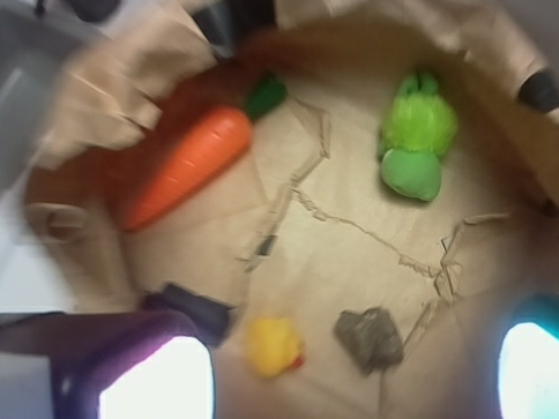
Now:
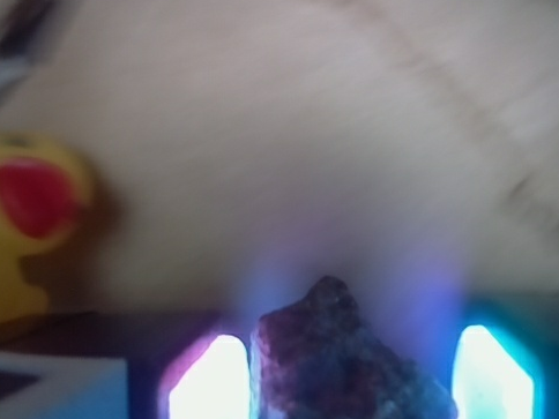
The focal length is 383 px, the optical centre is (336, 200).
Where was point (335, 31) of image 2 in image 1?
[343, 232]
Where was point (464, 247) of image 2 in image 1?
[390, 278]
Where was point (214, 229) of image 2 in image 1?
[323, 290]
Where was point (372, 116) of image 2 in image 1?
[357, 250]
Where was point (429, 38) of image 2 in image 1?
[366, 228]
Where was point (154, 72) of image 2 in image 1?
[298, 252]
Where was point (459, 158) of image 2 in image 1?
[382, 256]
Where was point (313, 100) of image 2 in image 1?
[342, 250]
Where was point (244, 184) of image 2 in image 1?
[329, 276]
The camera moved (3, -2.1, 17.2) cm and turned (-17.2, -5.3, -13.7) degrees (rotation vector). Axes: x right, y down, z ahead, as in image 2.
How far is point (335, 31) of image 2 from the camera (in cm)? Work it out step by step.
In image 1: (343, 232)
Lens distortion: small
With the camera's turn undone = (343, 232) rotated by (17.2, 5.3, 13.7) degrees = (385, 122)
Disparity in y = 122 − 31 = 91 px
Pixels from centre = 122 − 200 = -78 px
Depth = (focal length × move down − pixels from centre × move ahead) / disparity = (383 × (-2.1) − (-78) × 17.2) / 91 = (-804.3 − (-1341.6)) / 91 = 537.3 / 91 = 5.9 cm
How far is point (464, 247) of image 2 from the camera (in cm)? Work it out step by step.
In image 1: (390, 278)
Lens distortion: small
With the camera's turn undone = (390, 278) rotated by (17.2, 5.3, 13.7) degrees = (419, 178)
Disparity in y = 178 − 247 = -69 px
Pixels from centre = 178 − 200 = -22 px
Depth = (focal length × move down − pixels from centre × move ahead) / disparity = (383 × (-2.1) − (-22) × 17.2) / (-69) = (-804.3 − (-378.4)) / (-69) = -425.9 / (-69) = 6.2 cm
